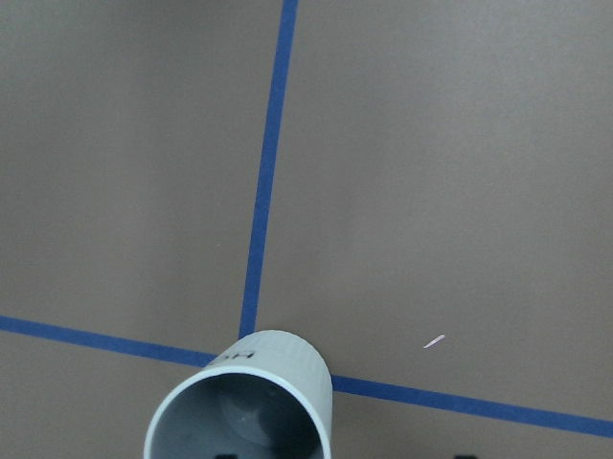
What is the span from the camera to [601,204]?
0.871 feet

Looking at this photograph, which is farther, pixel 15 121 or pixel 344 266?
pixel 15 121

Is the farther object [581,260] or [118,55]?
[118,55]

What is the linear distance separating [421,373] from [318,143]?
15.8 cm

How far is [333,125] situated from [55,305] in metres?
0.221

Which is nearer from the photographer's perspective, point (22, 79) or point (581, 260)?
point (581, 260)

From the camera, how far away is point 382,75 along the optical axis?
27.9 cm

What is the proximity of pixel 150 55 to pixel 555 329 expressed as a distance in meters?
0.310

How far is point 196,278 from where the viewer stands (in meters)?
0.288

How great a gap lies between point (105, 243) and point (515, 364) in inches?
10.71

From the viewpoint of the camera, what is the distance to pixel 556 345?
266 millimetres

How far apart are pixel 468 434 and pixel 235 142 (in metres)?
0.234

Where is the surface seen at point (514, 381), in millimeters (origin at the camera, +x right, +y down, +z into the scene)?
(126, 93, 268)

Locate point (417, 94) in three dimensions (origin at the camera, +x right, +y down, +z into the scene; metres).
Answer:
(0.069, -0.084, 0.277)

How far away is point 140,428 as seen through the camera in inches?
11.38

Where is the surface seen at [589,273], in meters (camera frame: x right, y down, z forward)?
(0.170, 0.027, 0.265)

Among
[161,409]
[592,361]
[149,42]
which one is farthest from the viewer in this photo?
[149,42]

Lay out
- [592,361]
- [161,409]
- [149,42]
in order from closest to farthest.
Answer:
[161,409] → [592,361] → [149,42]

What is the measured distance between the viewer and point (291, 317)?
282 millimetres

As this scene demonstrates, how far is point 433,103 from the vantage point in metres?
0.276

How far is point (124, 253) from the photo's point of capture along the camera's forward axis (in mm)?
293

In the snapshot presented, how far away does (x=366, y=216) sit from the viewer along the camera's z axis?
0.279m

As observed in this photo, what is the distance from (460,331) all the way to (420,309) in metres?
0.027
